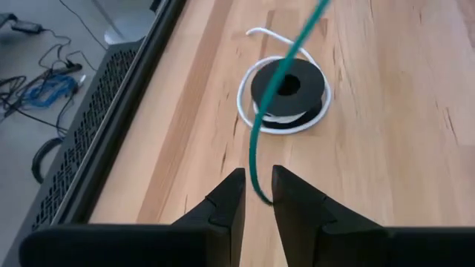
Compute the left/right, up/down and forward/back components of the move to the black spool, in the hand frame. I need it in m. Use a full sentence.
Reaching the black spool means the fingers travel 0.042 m right, 0.015 m up and 0.119 m forward.
